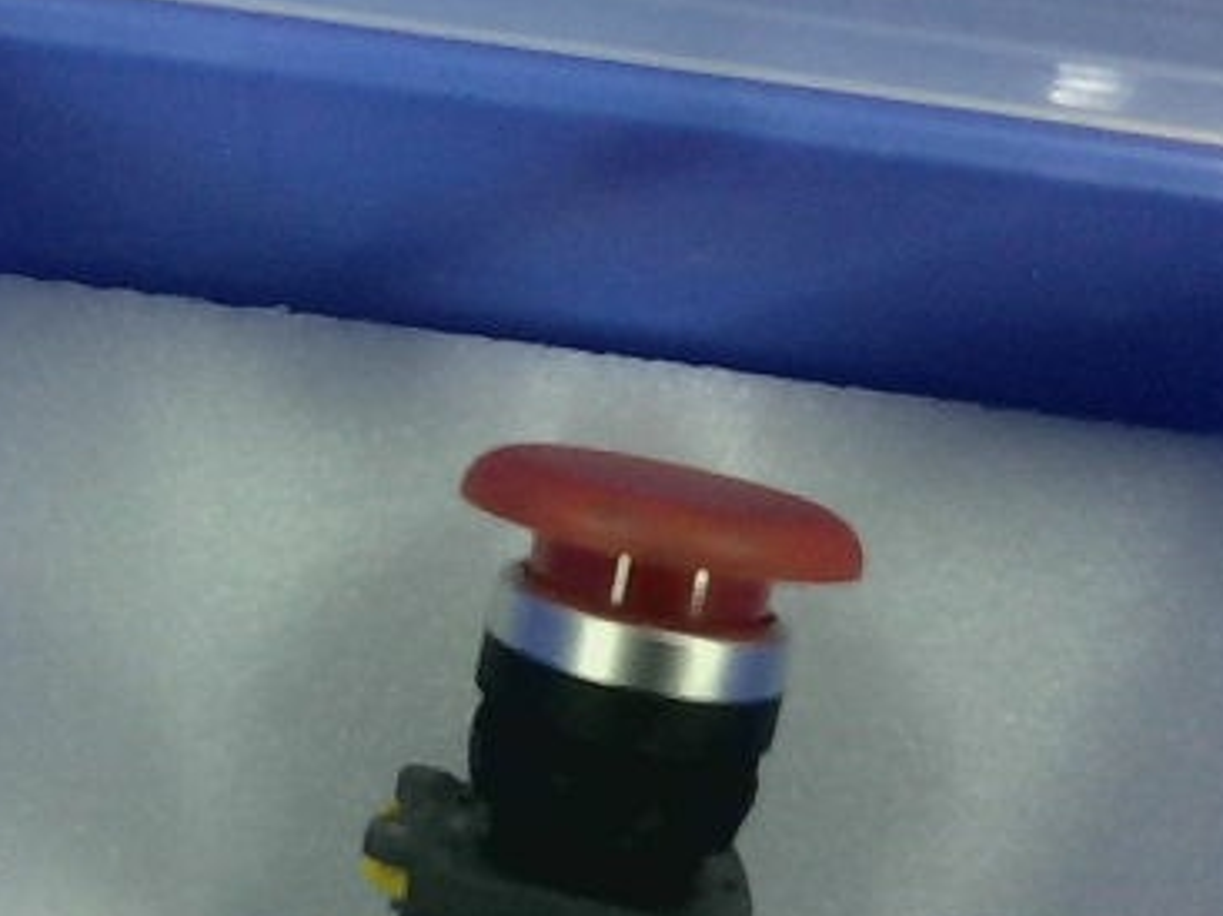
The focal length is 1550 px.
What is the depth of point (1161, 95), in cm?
13.8
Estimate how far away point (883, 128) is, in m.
0.136
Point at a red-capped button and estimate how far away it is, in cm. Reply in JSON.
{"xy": [643, 536], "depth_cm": 13.8}
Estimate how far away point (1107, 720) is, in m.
0.179
